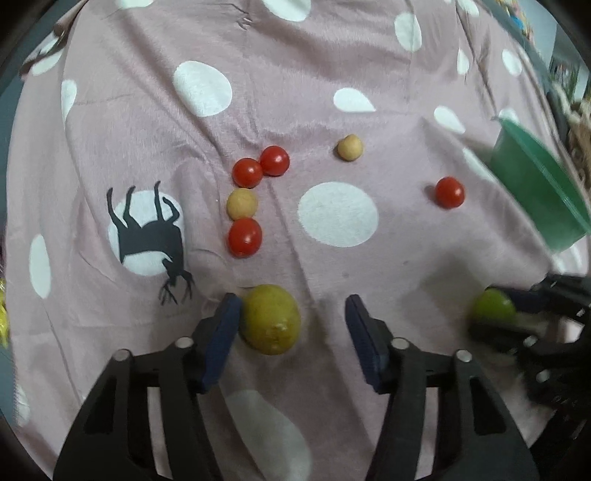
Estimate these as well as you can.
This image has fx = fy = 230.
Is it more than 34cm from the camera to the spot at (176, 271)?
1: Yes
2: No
2
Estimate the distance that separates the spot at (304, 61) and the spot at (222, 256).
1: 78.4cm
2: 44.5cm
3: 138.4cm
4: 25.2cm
4
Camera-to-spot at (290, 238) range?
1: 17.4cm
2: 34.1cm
1
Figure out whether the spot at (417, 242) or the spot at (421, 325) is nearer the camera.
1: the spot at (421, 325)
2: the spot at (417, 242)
1
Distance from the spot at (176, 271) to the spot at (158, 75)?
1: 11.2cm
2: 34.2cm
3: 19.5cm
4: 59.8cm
3
